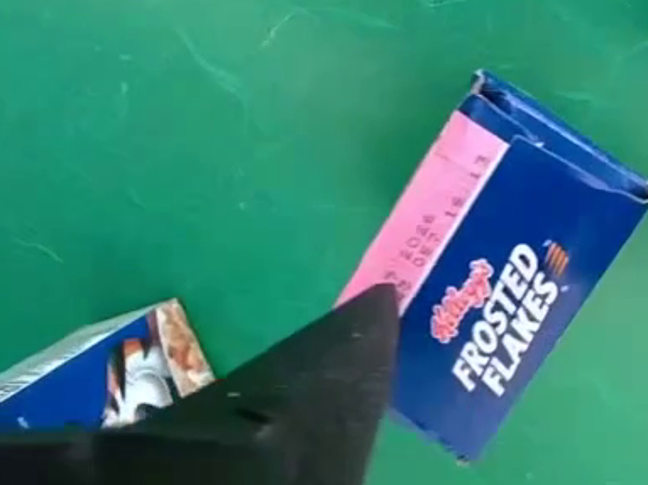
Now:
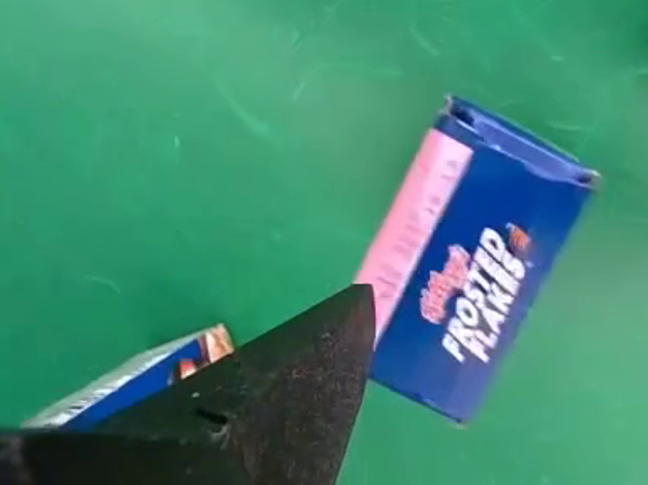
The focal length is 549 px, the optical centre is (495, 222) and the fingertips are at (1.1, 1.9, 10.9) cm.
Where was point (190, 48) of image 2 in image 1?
out of view
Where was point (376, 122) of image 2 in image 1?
[360, 81]
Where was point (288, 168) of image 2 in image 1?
[256, 128]
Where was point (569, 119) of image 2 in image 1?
[578, 88]
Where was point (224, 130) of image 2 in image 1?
[182, 80]
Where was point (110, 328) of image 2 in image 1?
[48, 300]
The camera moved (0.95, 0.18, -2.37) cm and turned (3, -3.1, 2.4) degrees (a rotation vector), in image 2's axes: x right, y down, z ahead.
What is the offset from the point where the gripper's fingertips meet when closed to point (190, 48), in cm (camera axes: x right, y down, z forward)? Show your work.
In image 1: out of view, so can't triangulate
Depth ≈ 24.2 cm
Right of the camera ≈ -13.6 cm
Down from the camera ≈ -7.8 cm
Offset = (right, down, depth) - fingertips = (-13.6, -7.8, 24.2) - (1.1, 1.9, 10.9) = (-14.7, -9.7, 13.3) cm
Is that point where the fingertips would close? no
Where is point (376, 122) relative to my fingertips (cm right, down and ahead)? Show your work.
In image 1: (360, 81)
Lens distortion: small
Corrected for the turn = (360, 81) rotated by (-3, 3.1, -2.4) degrees = (387, 118)
Disparity in x = 387 - 376 = 11 px
Pixels from centre = 387 - 495 = -108 px
Depth = (focal length * move right - pixels from centre * move ahead) / disparity = (549 * 0.95 - (-108) * (-2.37)) / 11 = (521.55 - 255.96) / 11 = 265.59 / 11 = 24.1 cm
Right of the camera = (x - centre x) * depth / focal length = (376 - 495) * 24.1 / 549 = -5.2 cm
Down from the camera = (y - centre y) * depth / focal length = (122 - 222) * 24.1 / 549 = -4.4 cm
Offset = (right, down, depth) - fingertips = (-5.2, -4.4, 24.1) - (1.1, 1.9, 10.9) = (-6.3, -6.3, 13.2) cm
Is that point where the fingertips would close? no
